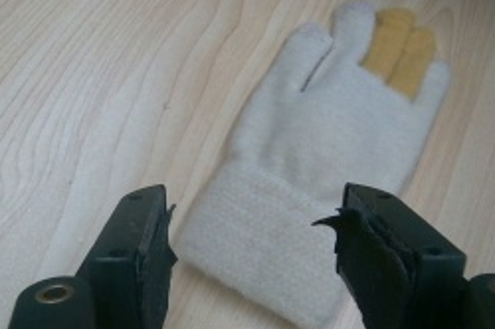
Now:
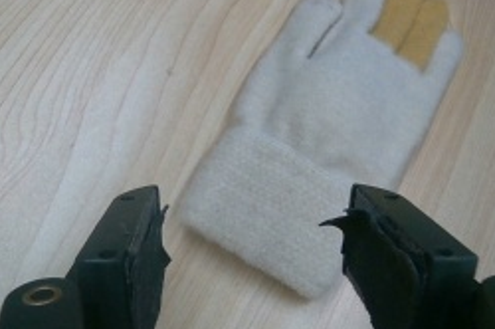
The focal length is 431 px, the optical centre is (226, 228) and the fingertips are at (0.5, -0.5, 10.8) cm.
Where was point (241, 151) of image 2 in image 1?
[238, 186]
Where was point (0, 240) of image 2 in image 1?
[0, 280]
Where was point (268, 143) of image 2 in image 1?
[264, 178]
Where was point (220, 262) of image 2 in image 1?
[219, 297]
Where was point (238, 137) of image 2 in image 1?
[234, 172]
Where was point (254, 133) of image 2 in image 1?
[250, 168]
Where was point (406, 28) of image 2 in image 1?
[396, 59]
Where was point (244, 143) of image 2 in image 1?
[240, 178]
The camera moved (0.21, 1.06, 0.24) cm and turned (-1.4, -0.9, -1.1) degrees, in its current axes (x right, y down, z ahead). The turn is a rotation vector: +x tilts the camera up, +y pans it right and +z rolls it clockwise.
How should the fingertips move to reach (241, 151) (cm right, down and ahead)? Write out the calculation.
Same point in image 1: (238, 186)
Lens distortion: small
With the camera's turn undone = (238, 186) rotated by (1.4, 0.9, 1.1) degrees = (246, 176)
Parallax in y = 176 − 151 = 25 px
Pixels from centre = 176 − 228 = -52 px
Depth = (focal length × move down − pixels from centre × move ahead) / parallax = (431 × 1.06 − (-52) × 0.24) / 25 = (456.86 − (-12.48)) / 25 = 469.34 / 25 = 18.8 cm
Right of the camera = (x − centre x) × depth / focal length = (241 − 226) × 18.8 / 431 = 0.7 cm
Down from the camera = (y − centre y) × depth / focal length = (151 − 228) × 18.8 / 431 = -3.4 cm
From the fingertips = (right, down, depth) − fingertips = (0.7, -3.4, 18.8) − (0.5, -0.5, 10.8) = (0.2, -2.9, 8.0) cm
Would the fingertips close on that exact spot? no
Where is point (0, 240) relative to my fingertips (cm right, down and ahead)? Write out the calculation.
Same point in image 1: (0, 280)
Lens distortion: small
With the camera's turn undone = (0, 280) rotated by (1.4, 0.9, 1.1) degrees = (8, 265)
Parallax in y = 265 − 240 = 25 px
Pixels from centre = 265 − 228 = 37 px
Depth = (focal length × move down − pixels from centre × move ahead) / parallax = (431 × 1.06 − 37 × 0.24) / 25 = (456.86 − 8.88) / 25 = 447.98 / 25 = 17.9 cm
Right of the camera = (x − centre x) × depth / focal length = (0 − 226) × 17.9 / 431 = -9.4 cm
Down from the camera = (y − centre y) × depth / focal length = (240 − 228) × 17.9 / 431 = 0.5 cm
From the fingertips = (right, down, depth) − fingertips = (-9.4, 0.5, 17.9) − (0.5, -0.5, 10.8) = (-9.9, 1.0, 7.1) cm
Would the fingertips close on that exact spot? no
